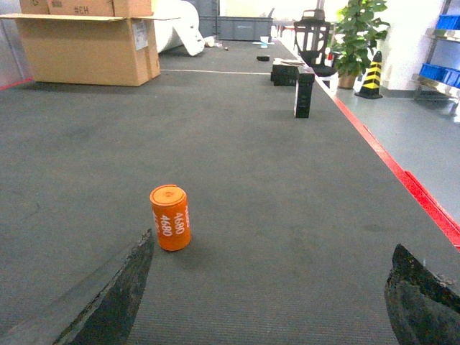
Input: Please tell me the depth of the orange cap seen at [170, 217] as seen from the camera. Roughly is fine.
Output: roughly 36 cm
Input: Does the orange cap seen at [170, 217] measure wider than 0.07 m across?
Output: no
